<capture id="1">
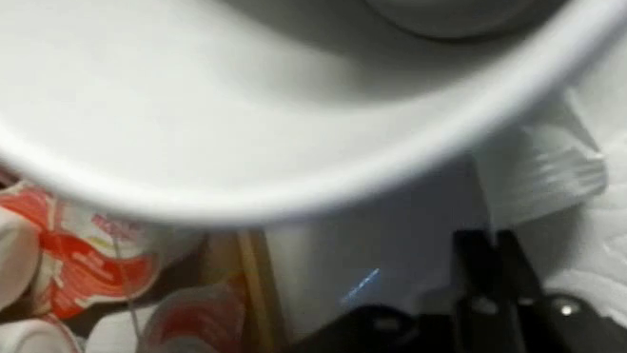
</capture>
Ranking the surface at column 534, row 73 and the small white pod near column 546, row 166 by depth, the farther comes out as the small white pod near column 546, row 166.
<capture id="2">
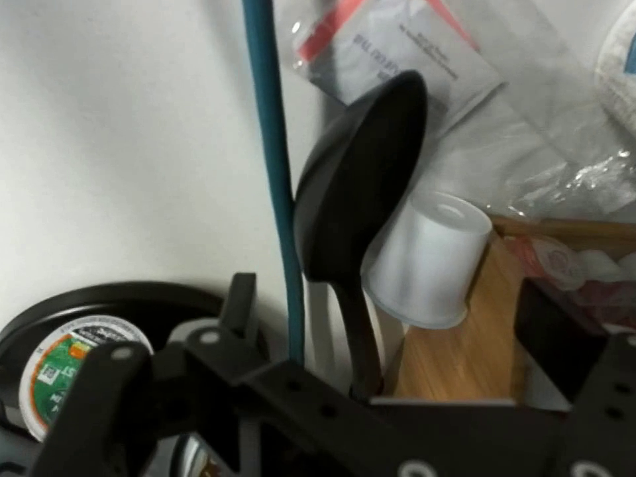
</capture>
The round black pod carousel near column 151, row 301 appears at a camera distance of 222 mm.
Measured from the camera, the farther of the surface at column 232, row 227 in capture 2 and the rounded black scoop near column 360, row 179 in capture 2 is the surface at column 232, row 227 in capture 2.
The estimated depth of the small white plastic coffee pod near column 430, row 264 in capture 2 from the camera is 201 mm.
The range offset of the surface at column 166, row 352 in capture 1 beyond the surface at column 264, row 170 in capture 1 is 108 mm.
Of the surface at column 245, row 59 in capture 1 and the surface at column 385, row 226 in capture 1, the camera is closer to the surface at column 245, row 59 in capture 1.
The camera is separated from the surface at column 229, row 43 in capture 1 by 100 mm.
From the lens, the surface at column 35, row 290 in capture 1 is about 189 mm away.
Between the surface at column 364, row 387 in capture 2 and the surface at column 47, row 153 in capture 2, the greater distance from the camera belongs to the surface at column 364, row 387 in capture 2.
